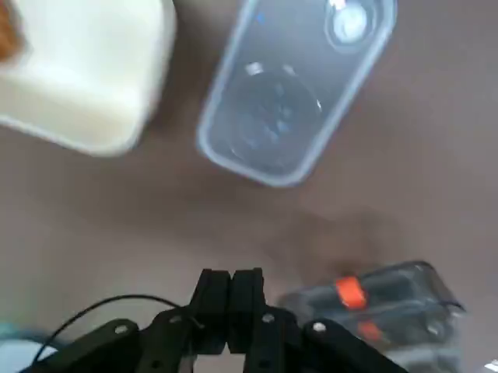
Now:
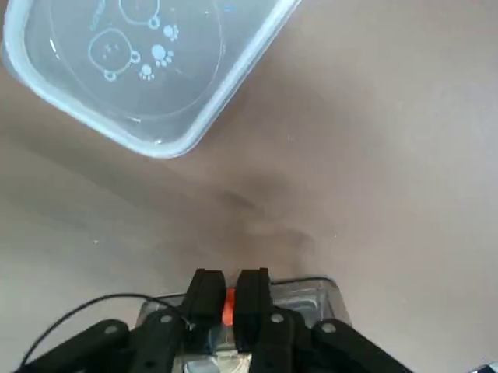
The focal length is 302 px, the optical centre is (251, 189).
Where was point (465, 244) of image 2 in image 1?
out of view
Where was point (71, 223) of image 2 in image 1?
[229, 236]
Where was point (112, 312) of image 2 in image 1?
hidden
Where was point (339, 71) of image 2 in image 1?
[395, 109]
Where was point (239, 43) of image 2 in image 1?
[329, 108]
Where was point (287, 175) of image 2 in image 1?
[370, 181]
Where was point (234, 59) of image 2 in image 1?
[327, 118]
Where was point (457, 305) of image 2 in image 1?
out of view
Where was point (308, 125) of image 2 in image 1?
[380, 146]
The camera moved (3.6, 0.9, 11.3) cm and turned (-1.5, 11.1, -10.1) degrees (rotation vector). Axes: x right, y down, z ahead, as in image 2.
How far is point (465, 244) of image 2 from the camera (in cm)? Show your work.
In image 1: out of view, so can't triangulate
Depth ≈ 25.4 cm
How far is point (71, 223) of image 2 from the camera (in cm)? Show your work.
In image 1: (229, 236)
Lens distortion: small
Corrected for the turn = (229, 236) rotated by (1.5, -11.1, 10.1) degrees = (161, 220)
Parallax in x = 161 − 71 = 90 px
Pixels from centre = 161 − 251 = -90 px
Depth = (focal length × move right − pixels from centre × move ahead) ÷ parallax = (302 × 3.6 − (-90) × 11.3) ÷ 90 = (1087.2 − (-1017)) ÷ 90 = 2104.2 ÷ 90 = 23.4 cm
